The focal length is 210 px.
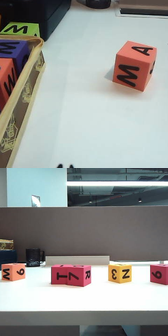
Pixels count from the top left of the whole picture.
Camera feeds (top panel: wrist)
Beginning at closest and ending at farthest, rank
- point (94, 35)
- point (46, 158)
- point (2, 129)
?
point (2, 129), point (46, 158), point (94, 35)

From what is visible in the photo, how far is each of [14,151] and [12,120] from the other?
0.035 m

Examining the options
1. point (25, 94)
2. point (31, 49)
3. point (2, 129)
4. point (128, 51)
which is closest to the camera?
point (2, 129)

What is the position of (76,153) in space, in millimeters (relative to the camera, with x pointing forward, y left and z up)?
(234, 9, -76)

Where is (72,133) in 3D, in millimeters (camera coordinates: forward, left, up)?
(256, 13, -59)

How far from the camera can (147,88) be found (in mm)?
329

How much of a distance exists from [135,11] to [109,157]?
0.481 meters

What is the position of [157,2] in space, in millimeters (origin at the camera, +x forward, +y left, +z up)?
(638, -217, 242)

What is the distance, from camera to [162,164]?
8.88 inches

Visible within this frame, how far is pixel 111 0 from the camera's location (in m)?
0.672

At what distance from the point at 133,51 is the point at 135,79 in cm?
4.2

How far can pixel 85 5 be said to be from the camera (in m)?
0.627

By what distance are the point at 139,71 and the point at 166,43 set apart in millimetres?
183

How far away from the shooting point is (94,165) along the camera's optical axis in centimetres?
22.3

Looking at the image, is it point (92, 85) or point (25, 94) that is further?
point (92, 85)

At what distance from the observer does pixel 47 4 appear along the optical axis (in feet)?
1.363

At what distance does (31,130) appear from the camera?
0.848 feet

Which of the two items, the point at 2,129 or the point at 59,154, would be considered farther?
the point at 59,154

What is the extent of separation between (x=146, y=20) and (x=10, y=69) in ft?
1.308

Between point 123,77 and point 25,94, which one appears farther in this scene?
point 123,77

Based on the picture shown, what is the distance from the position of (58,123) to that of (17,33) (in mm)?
177

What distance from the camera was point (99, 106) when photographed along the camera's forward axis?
29.4 cm

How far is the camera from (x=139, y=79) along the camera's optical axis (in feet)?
1.027
